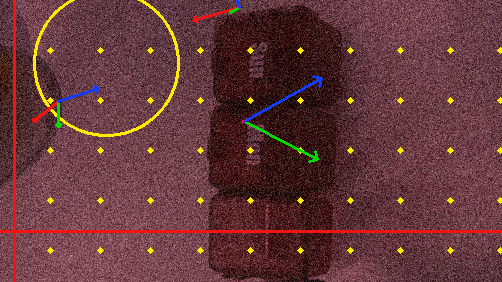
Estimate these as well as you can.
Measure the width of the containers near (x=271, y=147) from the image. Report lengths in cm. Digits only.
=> 2.8
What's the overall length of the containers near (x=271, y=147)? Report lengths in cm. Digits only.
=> 4.1
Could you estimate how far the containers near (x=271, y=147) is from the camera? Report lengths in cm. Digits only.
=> 16.7
